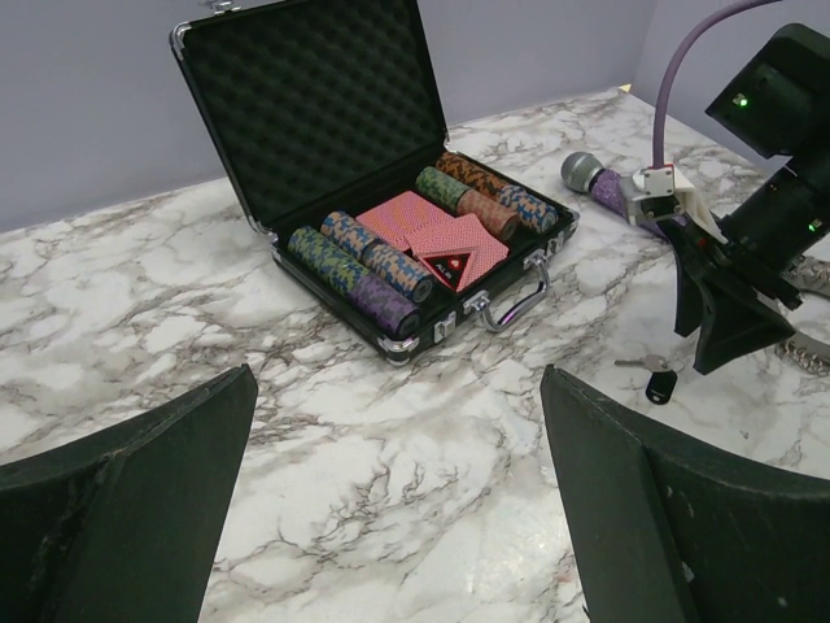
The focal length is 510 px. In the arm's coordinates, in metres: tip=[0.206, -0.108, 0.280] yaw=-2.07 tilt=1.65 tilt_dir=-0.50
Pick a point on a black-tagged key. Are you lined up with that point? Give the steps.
Black-tagged key: pixel (662, 386)
Spot straight below the gripper: (397, 622)
Offset right in the picture: about 0.245 m
Offset up in the picture: about 0.194 m
Picture right, in the arm's axes = (cos(yaw), sin(yaw)) = (cos(-2.07), sin(-2.07)) = (-0.479, -0.878)
Picture up, in the arm's axes = (-sin(yaw), cos(yaw)) = (0.878, -0.479)
Move = offset right * picture right + offset up * picture up = 0.245 * (-0.479, -0.878) + 0.194 * (0.878, -0.479) = (0.053, -0.308) m
New position = tip + move = (0.206, -0.108) + (0.053, -0.308) = (0.259, -0.416) m
Distance to move = sqrt(0.053^2 + (-0.308)^2) = 0.313 m
Lined up (within 0.02 m)? 0.313 >= 0.02, so no
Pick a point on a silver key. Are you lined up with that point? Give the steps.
Silver key: pixel (652, 362)
Spot straight below the gripper: (397, 622)
Offset right in the picture: about 0.247 m
Offset up in the picture: about 0.224 m
Picture right, in the arm's axes = (cos(yaw), sin(yaw)) = (cos(-2.07), sin(-2.07)) = (-0.479, -0.878)
Picture up, in the arm's axes = (-sin(yaw), cos(yaw)) = (0.878, -0.479)
Move = offset right * picture right + offset up * picture up = 0.247 * (-0.479, -0.878) + 0.224 * (0.878, -0.479) = (0.078, -0.324) m
New position = tip + move = (0.206, -0.108) + (0.078, -0.324) = (0.284, -0.432) m
Distance to move = sqrt(0.078^2 + (-0.324)^2) = 0.333 m
Lined up (within 0.02 m)? 0.333 >= 0.02, so no
